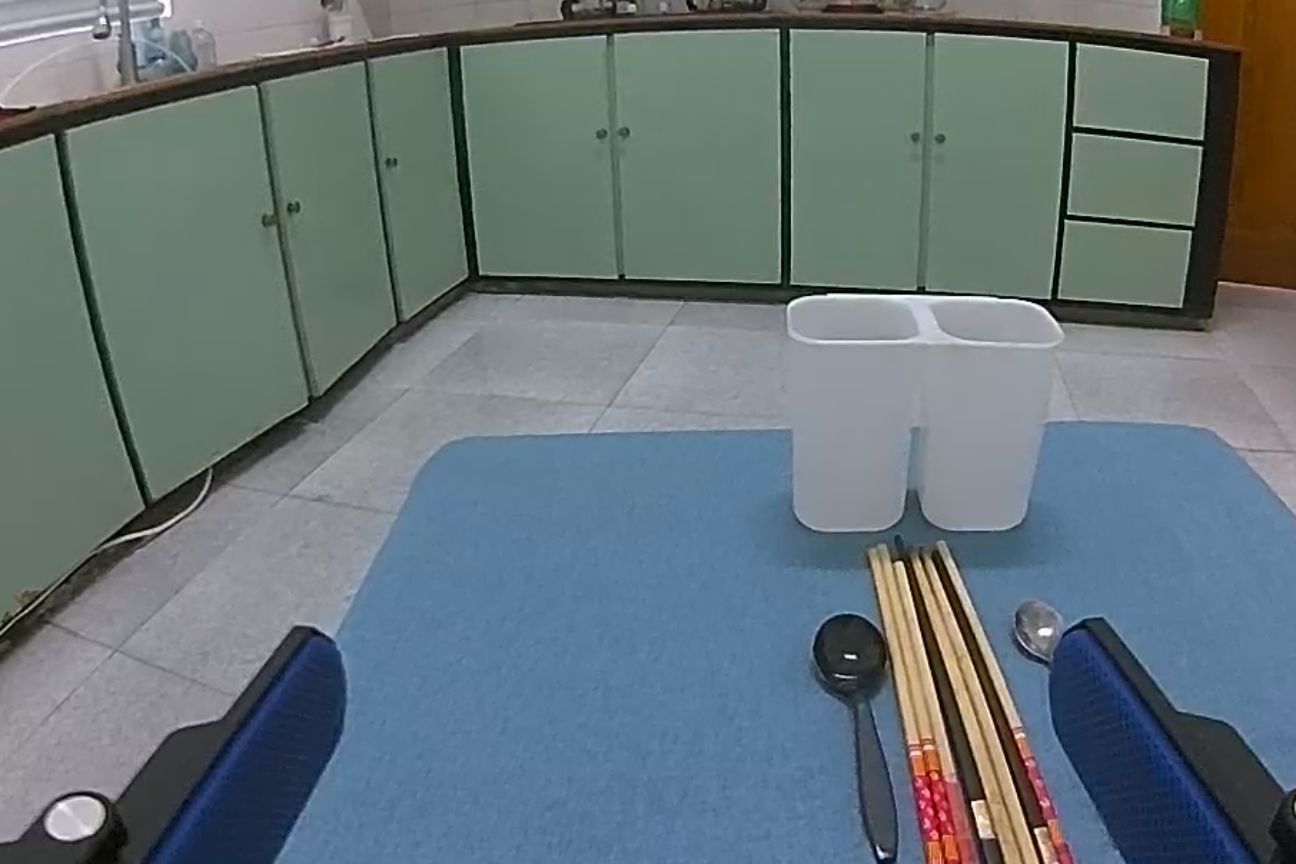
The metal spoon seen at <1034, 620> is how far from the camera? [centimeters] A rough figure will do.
41 cm
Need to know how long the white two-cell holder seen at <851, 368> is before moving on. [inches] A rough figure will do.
5 in
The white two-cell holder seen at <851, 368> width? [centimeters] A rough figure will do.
7 cm
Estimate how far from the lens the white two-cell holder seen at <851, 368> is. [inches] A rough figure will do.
18 in
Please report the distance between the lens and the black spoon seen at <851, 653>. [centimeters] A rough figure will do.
39 cm
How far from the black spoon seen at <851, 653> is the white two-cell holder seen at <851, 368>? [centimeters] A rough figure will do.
14 cm
